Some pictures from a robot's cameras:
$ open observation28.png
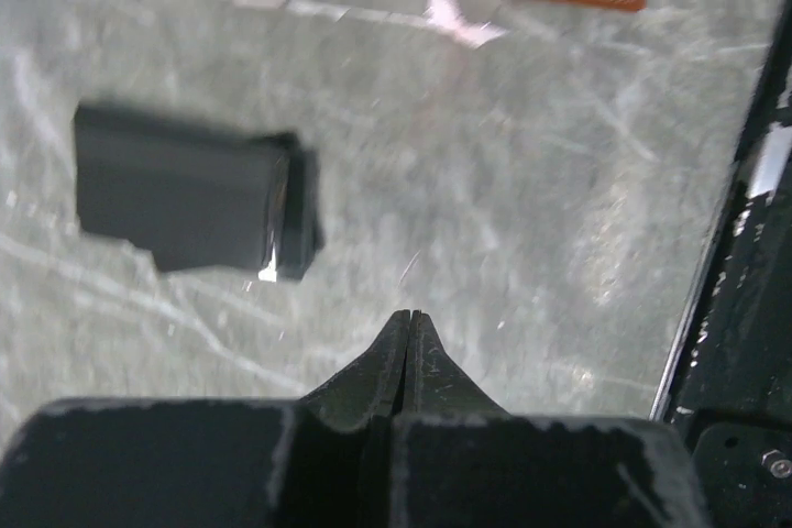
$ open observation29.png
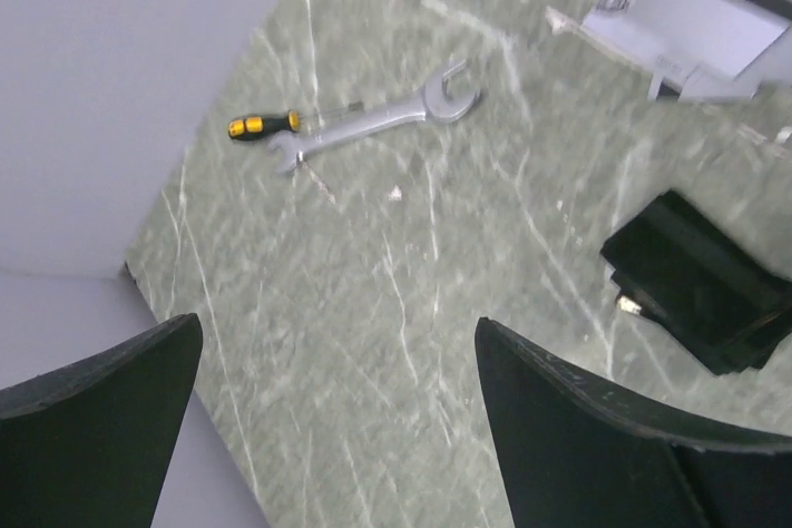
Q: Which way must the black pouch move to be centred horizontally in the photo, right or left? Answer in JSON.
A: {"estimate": "left"}
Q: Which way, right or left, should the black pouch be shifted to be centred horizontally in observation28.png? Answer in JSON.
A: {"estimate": "right"}
